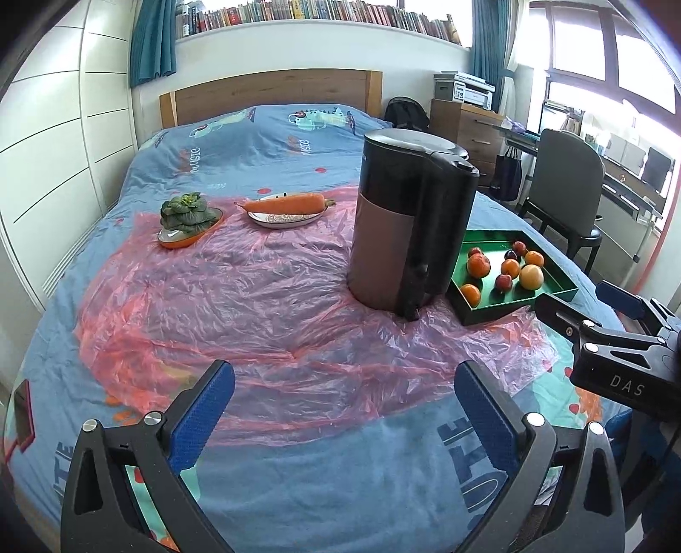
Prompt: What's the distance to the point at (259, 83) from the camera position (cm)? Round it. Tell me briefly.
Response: 127 centimetres.

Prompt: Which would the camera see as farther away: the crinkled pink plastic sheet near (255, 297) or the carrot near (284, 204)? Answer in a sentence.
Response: The farther one is the carrot.

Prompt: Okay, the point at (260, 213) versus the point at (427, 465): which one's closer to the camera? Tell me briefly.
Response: Looks like the point at (427, 465).

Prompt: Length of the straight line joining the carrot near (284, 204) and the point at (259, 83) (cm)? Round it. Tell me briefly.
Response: Around 143 centimetres.

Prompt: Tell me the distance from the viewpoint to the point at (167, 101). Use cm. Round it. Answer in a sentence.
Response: I'd say 113 centimetres.

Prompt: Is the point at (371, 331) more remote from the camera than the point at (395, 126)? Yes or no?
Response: No.

